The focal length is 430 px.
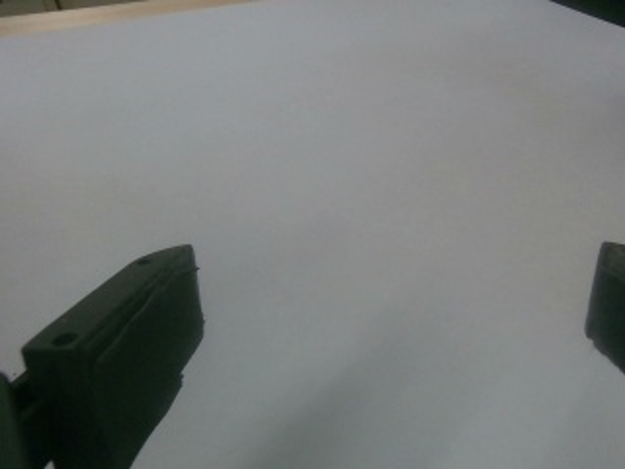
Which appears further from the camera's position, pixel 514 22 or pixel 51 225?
pixel 514 22

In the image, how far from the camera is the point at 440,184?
246 millimetres

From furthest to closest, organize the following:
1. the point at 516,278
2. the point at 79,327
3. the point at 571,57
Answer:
the point at 571,57
the point at 516,278
the point at 79,327

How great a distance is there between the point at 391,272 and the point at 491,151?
13.4 centimetres

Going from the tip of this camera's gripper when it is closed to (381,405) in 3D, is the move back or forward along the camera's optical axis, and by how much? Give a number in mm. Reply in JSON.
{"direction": "forward", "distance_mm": 42}

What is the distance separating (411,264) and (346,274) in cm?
3.2

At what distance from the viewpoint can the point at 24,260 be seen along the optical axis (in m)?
0.195

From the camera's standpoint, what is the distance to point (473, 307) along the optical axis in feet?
0.609

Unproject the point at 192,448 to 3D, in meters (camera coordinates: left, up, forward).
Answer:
(0.039, -0.071, 0.143)

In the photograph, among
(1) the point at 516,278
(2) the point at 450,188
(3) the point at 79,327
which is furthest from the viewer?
(2) the point at 450,188

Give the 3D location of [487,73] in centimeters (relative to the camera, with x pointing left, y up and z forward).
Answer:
(-15.3, 14.1, 35.8)

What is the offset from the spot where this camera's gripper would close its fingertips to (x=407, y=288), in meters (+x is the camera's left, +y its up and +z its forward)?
(-0.024, -0.017, 0.080)

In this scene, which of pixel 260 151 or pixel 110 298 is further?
pixel 260 151

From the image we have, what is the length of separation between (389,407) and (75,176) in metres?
0.197

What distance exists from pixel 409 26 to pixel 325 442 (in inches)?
15.84

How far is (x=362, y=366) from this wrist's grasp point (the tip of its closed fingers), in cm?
6.9

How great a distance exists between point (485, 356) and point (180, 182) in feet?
0.576

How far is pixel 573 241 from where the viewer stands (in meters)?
0.218

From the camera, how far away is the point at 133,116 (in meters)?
0.278

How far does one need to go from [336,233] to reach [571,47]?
37.5 centimetres

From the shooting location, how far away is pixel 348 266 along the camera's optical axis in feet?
0.654

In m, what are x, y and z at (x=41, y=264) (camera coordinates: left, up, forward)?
(0.116, -0.013, 0.194)

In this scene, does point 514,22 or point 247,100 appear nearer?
point 247,100

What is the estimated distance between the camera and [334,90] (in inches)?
12.43

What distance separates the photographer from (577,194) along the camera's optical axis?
24.7cm

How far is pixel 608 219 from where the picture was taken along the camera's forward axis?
23.2 centimetres

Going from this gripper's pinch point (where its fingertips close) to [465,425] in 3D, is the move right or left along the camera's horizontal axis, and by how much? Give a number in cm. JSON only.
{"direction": "right", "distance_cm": 3.6}
